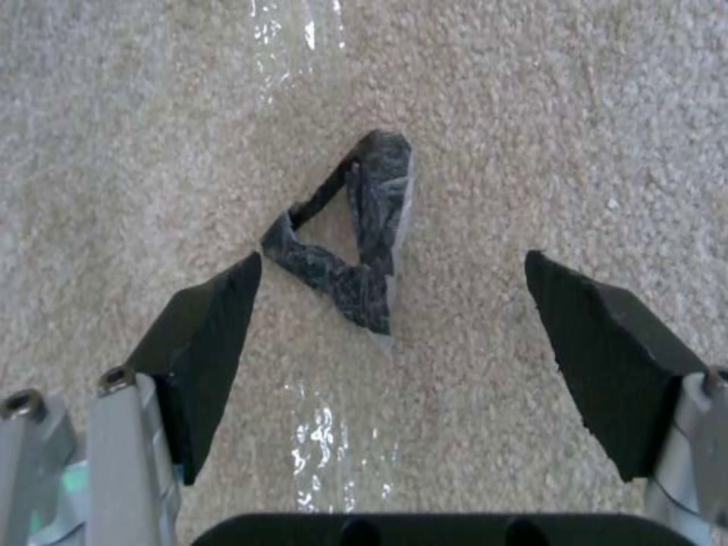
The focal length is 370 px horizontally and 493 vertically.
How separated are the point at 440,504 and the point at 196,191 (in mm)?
142

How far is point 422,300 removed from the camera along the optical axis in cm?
14.5

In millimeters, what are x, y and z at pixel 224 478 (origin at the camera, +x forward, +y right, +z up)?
(151, -57, -63)

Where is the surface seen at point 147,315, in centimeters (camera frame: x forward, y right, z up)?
(16.3, -9.6, -1.4)

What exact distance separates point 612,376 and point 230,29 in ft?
0.59

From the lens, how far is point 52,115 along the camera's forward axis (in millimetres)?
181

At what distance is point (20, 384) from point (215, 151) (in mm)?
121

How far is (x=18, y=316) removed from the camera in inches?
6.81

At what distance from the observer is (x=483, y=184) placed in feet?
0.47

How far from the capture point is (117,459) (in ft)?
0.21

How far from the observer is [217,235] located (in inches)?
6.35

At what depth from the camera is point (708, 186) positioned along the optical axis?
132 mm

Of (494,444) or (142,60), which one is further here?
(142,60)

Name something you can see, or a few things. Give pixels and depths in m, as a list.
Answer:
- black scrap [352,243]: 0.149 m

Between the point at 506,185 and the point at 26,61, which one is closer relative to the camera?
the point at 506,185

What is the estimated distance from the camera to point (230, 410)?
0.15 m

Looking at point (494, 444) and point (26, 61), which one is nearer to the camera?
point (494, 444)

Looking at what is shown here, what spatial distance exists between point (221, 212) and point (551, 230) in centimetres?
13.6
